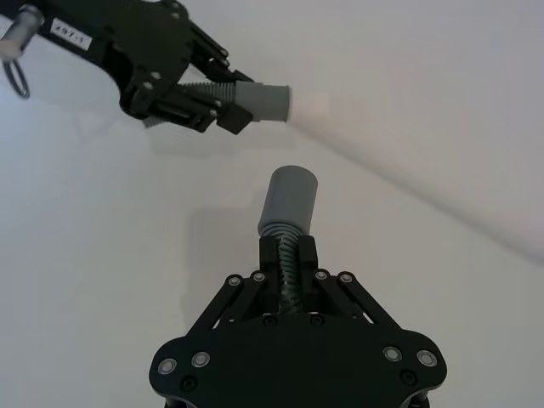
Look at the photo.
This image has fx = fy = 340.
### For this image, determine the depth of the hose at [288, 259]. Report lengths in centimeters. Just the number.
16.4

### Camera distance of the spot at [123, 265], in centimeters? Just the number.
23.0

### Which of the two, the spot at [284, 180] or the spot at [290, 48], is further from the camera?
spot at [290, 48]

### Tell me which of the spot at [399, 70] and the cuff at [289, 198] sits nearer to the lens.
cuff at [289, 198]

### Which has the larger depth value, the spot at [150, 390] or the spot at [429, 153]?
spot at [429, 153]

### Please give distance of the cuff at [289, 198] from the hose at [288, 259]. Report lengths in centimeters. Just the number.
3.5

